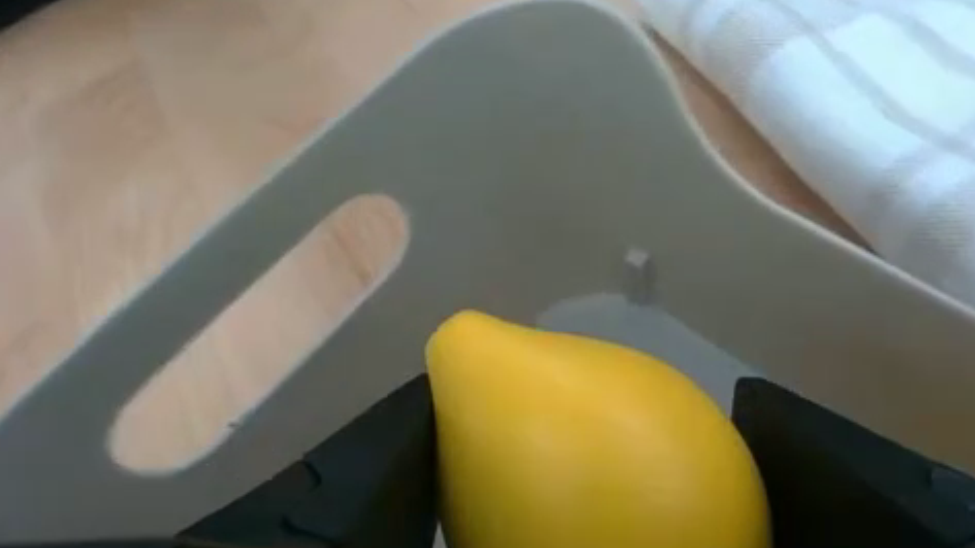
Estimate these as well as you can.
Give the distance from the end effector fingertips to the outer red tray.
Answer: No outer red tray in view, so I can't say.
At which pixel can you see a slotted handle, and how far away, in millimetres?
Answer: x=258, y=332, 171 mm
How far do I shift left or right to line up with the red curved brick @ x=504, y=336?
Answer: This photo doesn't show any red curved brick.
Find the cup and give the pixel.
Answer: No cup in view, so I can't say.
teleop check: sideways distance from claw to the yellow lemon @ x=586, y=476?
Answer: Left 5 mm
